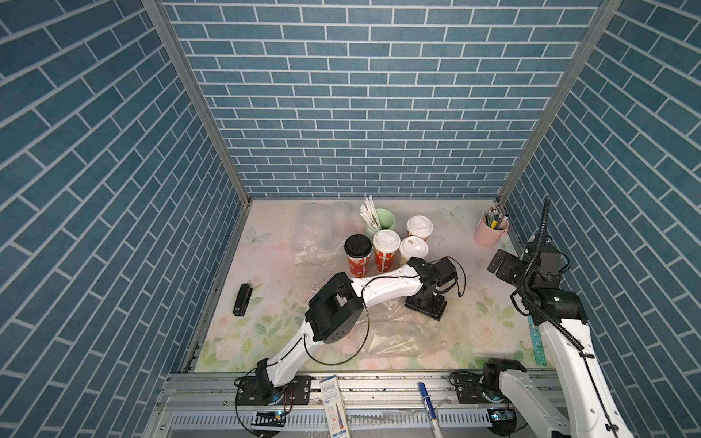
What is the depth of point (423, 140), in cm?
103.8
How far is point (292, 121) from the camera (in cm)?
97.3
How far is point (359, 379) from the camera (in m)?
0.78
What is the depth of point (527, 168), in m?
1.10
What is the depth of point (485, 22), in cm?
75.0
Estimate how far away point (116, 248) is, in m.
0.61
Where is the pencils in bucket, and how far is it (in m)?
(497, 218), 0.965 m
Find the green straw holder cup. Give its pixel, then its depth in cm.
(386, 217), 100.5 cm
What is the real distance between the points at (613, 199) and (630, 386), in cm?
47.2
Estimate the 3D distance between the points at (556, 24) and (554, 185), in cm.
48.3
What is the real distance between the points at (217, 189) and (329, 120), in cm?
51.1
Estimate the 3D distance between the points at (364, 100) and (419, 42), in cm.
23.4
